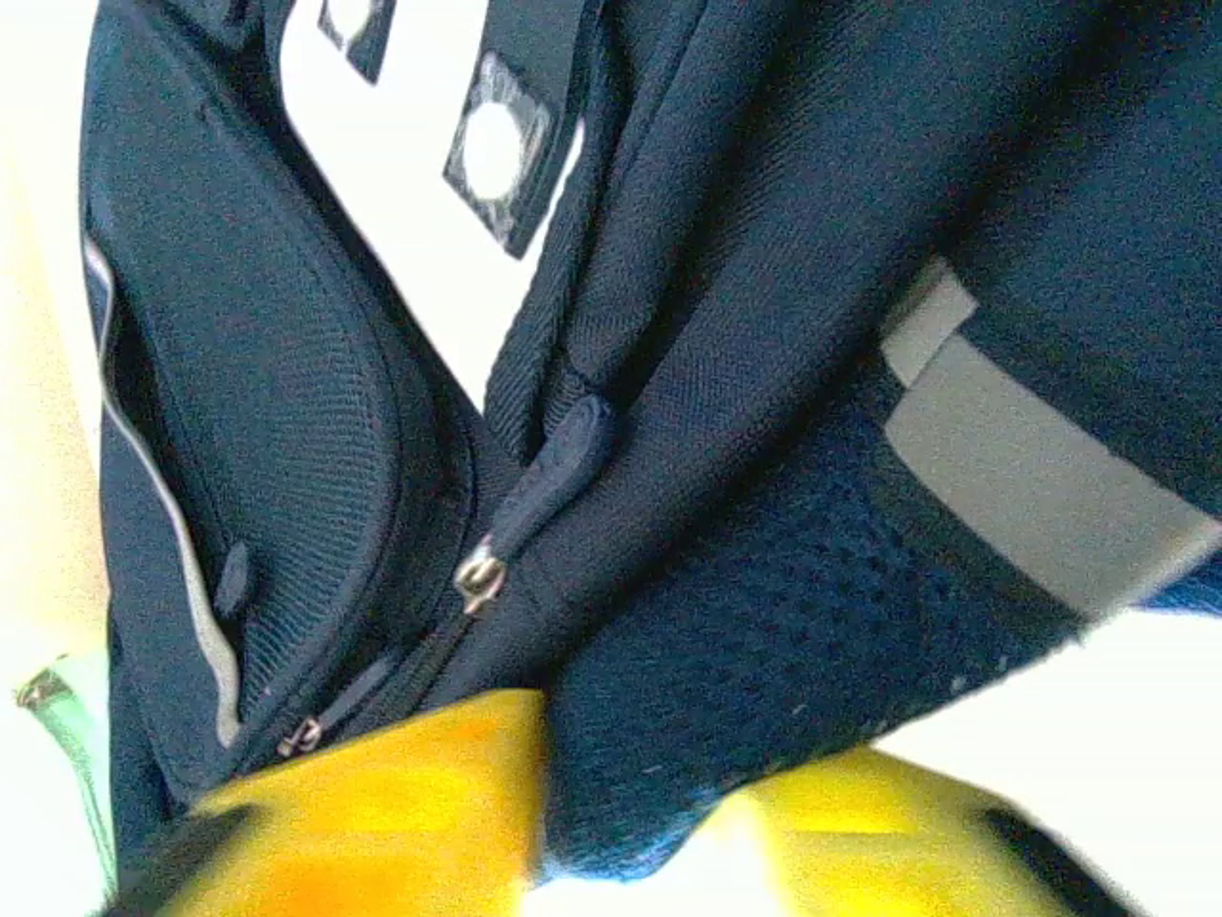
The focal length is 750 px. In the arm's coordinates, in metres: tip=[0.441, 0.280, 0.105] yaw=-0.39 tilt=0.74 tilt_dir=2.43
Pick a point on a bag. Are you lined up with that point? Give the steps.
Bag: at (707, 516)
Going straight down, the gripper lands at: (618, 726)
Gap right in the picture ≈ 0.003 m
Gap up in the picture ≈ 0.025 m
Picture right, in the arm's axes = (cos(yaw), sin(yaw)) = (cos(-0.39), sin(-0.39)) = (0.925, -0.380)
Picture up, in the arm's axes = (-sin(yaw), cos(yaw)) = (0.380, 0.925)
Move = gap right * picture right + gap up * picture up = 0.003 * (0.925, -0.380) + 0.025 * (0.380, 0.925) = (0.012, 0.022) m
Target = tip + move = (0.441, 0.280) + (0.012, 0.022) = (0.453, 0.302) m
Length of the move = sqrt(0.012^2 + 0.022^2) = 0.025 m
Lined up (within 0.02 m)? 0.025 >= 0.02, so no
